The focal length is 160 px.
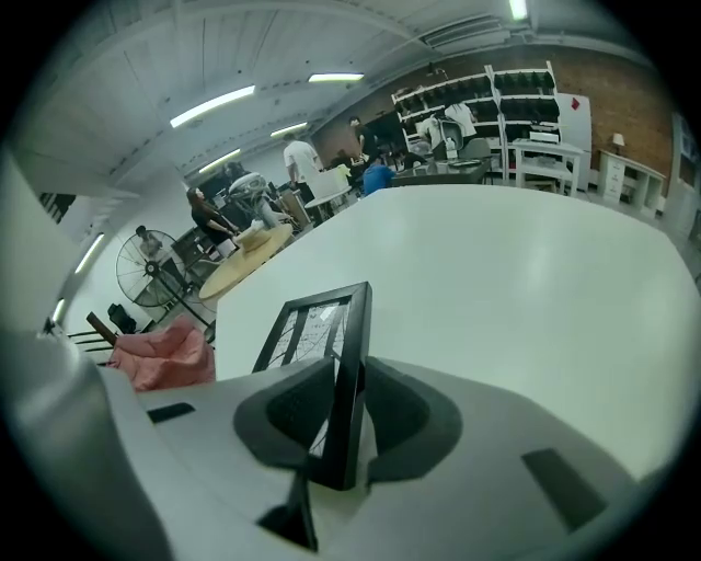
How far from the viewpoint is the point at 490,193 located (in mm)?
264

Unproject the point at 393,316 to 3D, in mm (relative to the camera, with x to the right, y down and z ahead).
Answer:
(43, 38, 158)

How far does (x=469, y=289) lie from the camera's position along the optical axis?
14.5 centimetres

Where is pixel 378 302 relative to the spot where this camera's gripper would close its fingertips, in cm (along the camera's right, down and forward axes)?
(3.8, -2.5, 7.2)

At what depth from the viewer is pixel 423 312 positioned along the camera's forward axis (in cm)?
14.8

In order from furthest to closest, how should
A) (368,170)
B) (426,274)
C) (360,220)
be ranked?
(368,170), (360,220), (426,274)

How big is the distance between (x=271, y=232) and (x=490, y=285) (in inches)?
37.94

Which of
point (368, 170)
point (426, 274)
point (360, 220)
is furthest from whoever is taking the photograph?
point (368, 170)

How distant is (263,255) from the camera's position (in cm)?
61.6

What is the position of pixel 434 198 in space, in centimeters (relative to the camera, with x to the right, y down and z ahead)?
(18.9, -17.7, 32.8)

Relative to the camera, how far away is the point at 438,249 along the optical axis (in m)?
0.20

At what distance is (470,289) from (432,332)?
6.3 centimetres

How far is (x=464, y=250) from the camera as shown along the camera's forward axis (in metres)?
0.19

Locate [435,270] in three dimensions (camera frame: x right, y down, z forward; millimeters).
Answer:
(100, -9, 182)

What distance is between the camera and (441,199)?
310 mm

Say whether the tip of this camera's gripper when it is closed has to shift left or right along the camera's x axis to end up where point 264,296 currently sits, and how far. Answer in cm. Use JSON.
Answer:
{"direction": "left", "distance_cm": 14.3}

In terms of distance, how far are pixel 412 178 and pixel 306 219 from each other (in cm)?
287.0

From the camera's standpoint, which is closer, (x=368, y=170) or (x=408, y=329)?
(x=408, y=329)

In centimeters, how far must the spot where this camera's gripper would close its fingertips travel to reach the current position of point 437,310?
10.0

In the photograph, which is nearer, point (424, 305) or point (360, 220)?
point (424, 305)

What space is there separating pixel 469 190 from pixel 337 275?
14.10 inches

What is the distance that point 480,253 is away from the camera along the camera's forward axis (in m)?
0.17

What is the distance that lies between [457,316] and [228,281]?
720 millimetres

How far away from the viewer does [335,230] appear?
374mm

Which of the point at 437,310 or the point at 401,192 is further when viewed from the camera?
the point at 401,192

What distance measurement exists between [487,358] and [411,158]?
2729 mm
